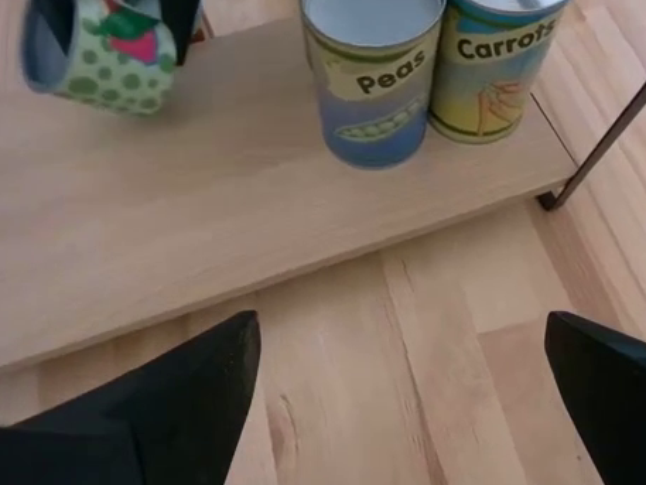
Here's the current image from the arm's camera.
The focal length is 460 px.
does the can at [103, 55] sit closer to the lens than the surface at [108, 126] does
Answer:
Yes
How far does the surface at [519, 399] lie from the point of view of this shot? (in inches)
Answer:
10
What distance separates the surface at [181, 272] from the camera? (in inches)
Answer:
11
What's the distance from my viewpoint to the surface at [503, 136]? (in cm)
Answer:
28
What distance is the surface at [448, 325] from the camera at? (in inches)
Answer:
11
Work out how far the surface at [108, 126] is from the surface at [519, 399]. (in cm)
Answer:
32
